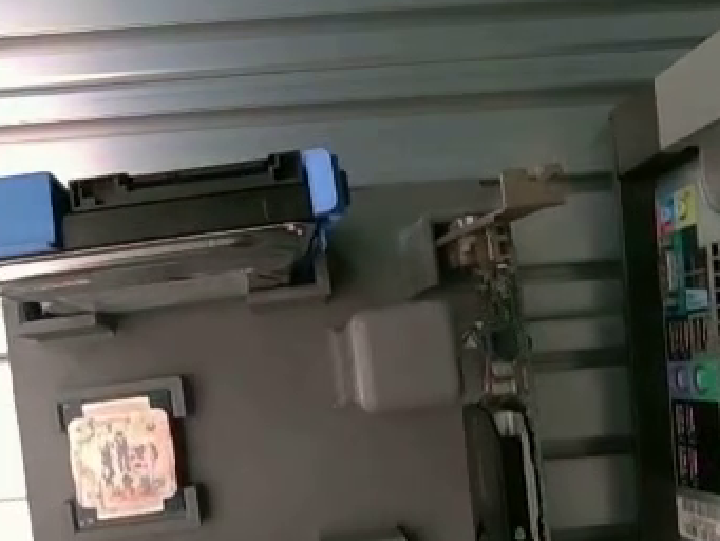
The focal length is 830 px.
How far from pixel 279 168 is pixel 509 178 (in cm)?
7.5

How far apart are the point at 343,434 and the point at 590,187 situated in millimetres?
158

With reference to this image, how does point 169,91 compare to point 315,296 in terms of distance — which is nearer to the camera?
point 315,296

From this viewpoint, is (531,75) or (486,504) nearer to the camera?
(486,504)

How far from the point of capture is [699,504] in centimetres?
34.4

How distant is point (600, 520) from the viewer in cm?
37.7

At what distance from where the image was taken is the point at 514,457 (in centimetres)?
29.3

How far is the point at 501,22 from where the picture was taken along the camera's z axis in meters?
0.399

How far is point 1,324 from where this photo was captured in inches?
14.00

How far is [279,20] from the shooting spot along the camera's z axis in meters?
0.387

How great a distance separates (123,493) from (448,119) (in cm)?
21.8

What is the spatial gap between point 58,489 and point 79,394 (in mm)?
45

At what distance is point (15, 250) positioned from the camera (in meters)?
0.206

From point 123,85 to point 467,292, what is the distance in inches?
7.00

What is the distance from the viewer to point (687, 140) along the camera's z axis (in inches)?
12.80

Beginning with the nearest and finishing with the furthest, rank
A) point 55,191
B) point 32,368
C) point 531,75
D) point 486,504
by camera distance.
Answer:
1. point 55,191
2. point 486,504
3. point 32,368
4. point 531,75

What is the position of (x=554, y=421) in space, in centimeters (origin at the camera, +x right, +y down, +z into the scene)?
(8.7, 6.9, 38.0)

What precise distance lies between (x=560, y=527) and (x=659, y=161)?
0.533 feet

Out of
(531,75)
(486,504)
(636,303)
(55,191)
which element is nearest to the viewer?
(55,191)

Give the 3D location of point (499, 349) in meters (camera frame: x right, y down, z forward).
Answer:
(0.050, 0.029, 0.304)

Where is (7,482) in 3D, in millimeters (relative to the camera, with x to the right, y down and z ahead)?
(-156, 93, 347)

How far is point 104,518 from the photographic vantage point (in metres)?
0.331

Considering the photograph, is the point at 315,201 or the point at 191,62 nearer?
the point at 315,201
